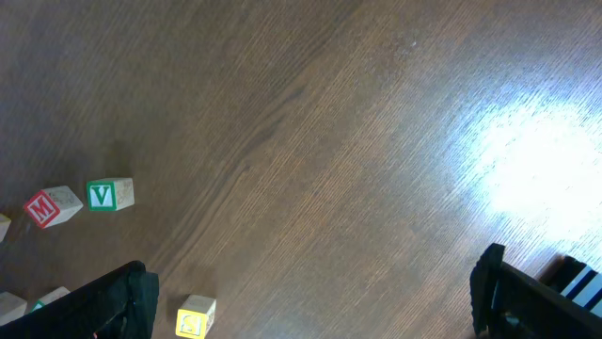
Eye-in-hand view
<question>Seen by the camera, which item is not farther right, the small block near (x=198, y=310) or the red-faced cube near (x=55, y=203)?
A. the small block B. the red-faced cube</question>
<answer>B</answer>
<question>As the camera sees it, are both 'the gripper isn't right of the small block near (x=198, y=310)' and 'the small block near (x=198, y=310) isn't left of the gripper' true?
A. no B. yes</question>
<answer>A</answer>
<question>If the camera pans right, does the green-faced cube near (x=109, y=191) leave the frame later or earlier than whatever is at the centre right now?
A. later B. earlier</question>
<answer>B</answer>
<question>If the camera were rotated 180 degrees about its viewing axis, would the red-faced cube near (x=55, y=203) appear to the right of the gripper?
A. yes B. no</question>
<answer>A</answer>
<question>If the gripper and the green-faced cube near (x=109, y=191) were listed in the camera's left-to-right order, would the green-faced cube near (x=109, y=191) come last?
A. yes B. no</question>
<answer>B</answer>
